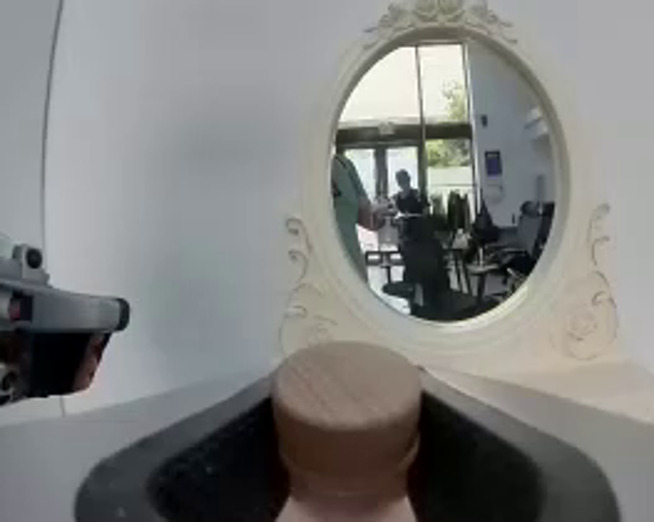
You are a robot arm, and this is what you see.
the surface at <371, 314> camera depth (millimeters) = 725
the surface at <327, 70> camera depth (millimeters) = 675
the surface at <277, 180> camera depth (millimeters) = 722
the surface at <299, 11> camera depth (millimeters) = 665
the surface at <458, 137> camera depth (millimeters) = 684
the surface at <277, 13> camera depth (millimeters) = 674
